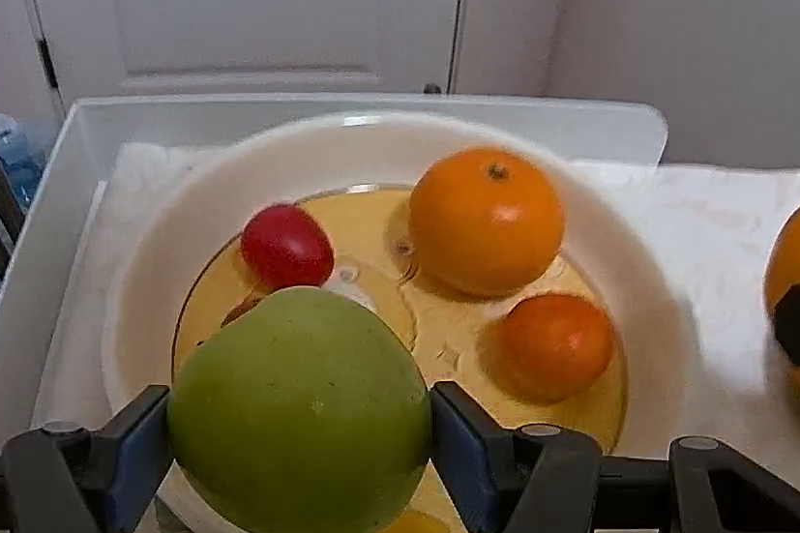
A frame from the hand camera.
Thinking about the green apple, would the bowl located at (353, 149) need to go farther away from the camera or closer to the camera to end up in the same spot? Closer.
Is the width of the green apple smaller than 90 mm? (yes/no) Yes.
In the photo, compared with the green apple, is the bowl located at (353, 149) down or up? Up.
